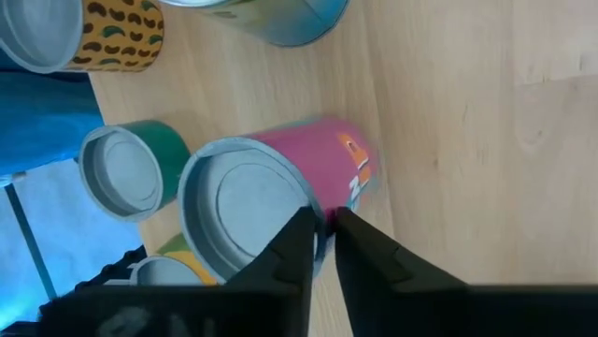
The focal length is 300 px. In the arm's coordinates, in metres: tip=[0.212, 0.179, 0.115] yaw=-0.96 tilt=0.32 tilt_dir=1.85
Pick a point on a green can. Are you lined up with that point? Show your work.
Green can: pixel (134, 157)
Spot straight below the gripper: (329, 217)
Gap right in the image ≈ -0.140 m
Gap up in the image ≈ 0.002 m
Image right, in the arm's axes = (cos(yaw), sin(yaw)) = (cos(-0.96), sin(-0.96)) = (0.574, -0.819)
Image up, in the arm's axes = (-sin(yaw), cos(yaw)) = (0.819, 0.574)
Move = gap right · image right + gap up · image up = -0.140 · (0.574, -0.819) + 0.002 · (0.819, 0.574) = (-0.079, 0.116) m
Goal = tip + move = (0.212, 0.179) + (-0.079, 0.116) = (0.133, 0.295) m
Distance to move = √((-0.079)² + 0.116²) = 0.140 m
Lined up (within 0.02 m)? 0.140 ≥ 0.02, so no
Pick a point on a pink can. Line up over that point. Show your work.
Pink can: pixel (302, 164)
Spot straight below the gripper: (329, 217)
Gap right in the image ≈ -0.009 m
Gap up in the image ≈ 0.020 m
Image right, in the arm's axes = (cos(yaw), sin(yaw)) = (cos(-0.96), sin(-0.96)) = (0.574, -0.819)
Image up, in the arm's axes = (-sin(yaw), cos(yaw)) = (0.819, 0.574)
Move = gap right · image right + gap up · image up = -0.009 · (0.574, -0.819) + 0.020 · (0.819, 0.574) = (0.011, 0.019) m
Goal = tip + move = (0.212, 0.179) + (0.011, 0.019) = (0.223, 0.198) m
Distance to move = √(0.011² + 0.019²) = 0.022 m
Lined up before moving (within 0.02 m)? 0.022 ≥ 0.02, so no
